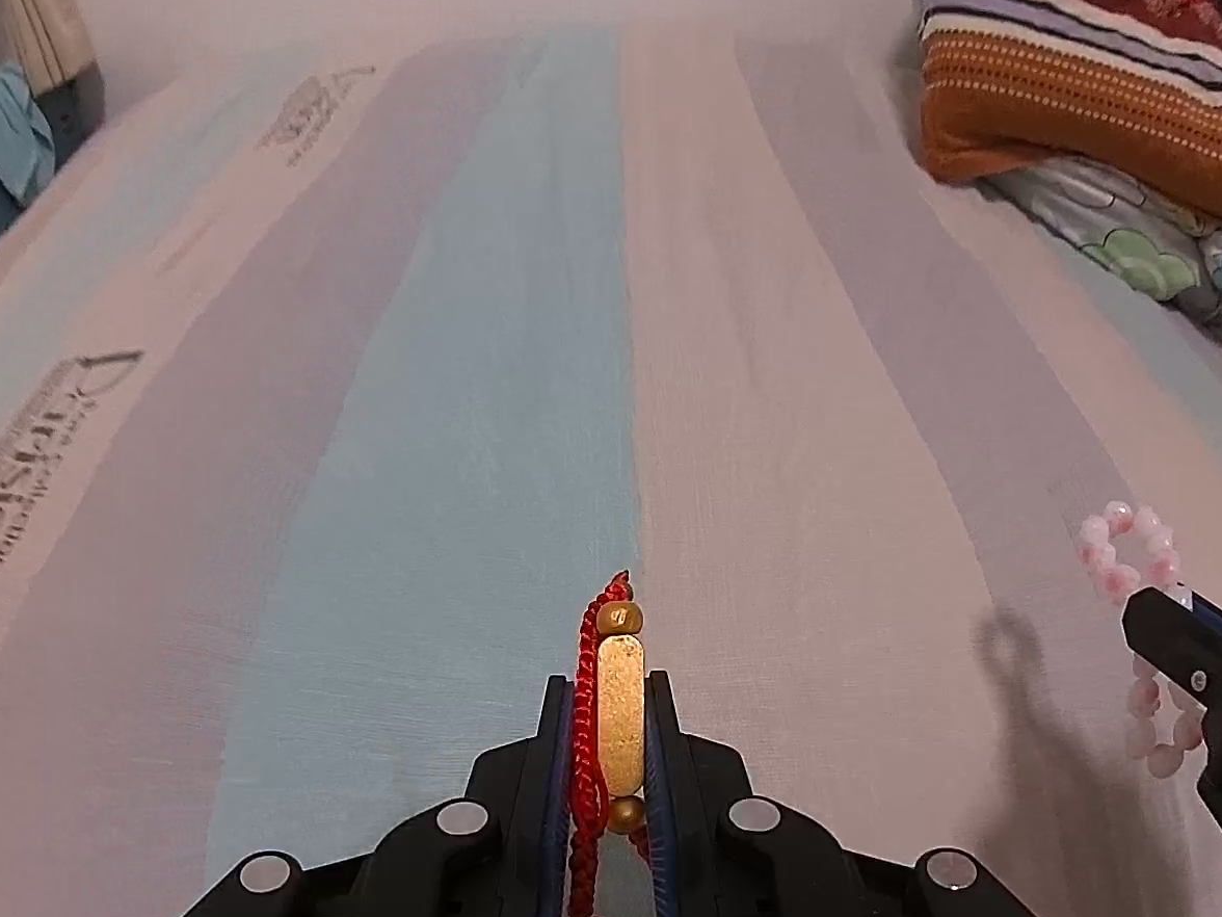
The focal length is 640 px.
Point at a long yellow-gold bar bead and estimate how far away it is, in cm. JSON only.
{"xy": [617, 654], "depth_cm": 11.3}
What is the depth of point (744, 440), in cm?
28.8
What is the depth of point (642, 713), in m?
0.109
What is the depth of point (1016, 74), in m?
0.398
